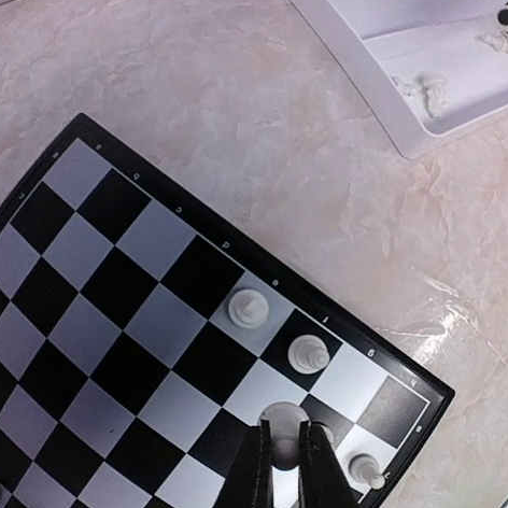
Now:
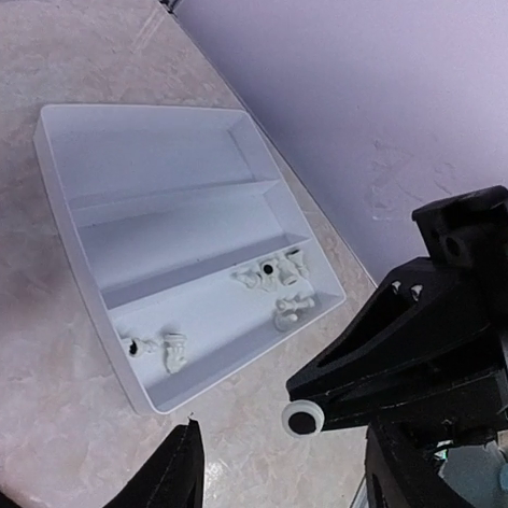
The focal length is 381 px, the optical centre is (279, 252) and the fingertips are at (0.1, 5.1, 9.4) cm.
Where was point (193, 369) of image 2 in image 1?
[456, 116]
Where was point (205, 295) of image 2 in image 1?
[454, 51]
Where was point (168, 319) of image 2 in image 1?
[423, 69]
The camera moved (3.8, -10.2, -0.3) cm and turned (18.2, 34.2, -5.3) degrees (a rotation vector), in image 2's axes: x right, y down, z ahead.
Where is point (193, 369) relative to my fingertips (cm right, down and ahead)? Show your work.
Match in image 1: (456, 116)
Lens distortion: too large to triangulate
Depth ~ 30.1 cm
Right of the camera ~ -7.1 cm
Down from the camera ~ 9.7 cm
From the fingertips = (right, down, depth) - fingertips = (-7.1, 9.7, 30.1) - (0.1, 5.1, 9.4) = (-7.2, 4.6, 20.7) cm
Between the fingers? no
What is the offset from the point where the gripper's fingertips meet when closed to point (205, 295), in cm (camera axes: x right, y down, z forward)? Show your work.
Match in image 1: (454, 51)
Lens distortion: too large to triangulate
Depth ~ 34.4 cm
Right of the camera = (x - centre x) * depth / focal length = (205 - 279) * 34.4 / 381 = -6.7 cm
Down from the camera = (y - centre y) * depth / focal length = (295 - 252) * 34.4 / 381 = 3.9 cm
From the fingertips = (right, down, depth) - fingertips = (-6.7, 3.9, 34.4) - (0.1, 5.1, 9.4) = (-6.8, -1.2, 25.0) cm
Between the fingers? no
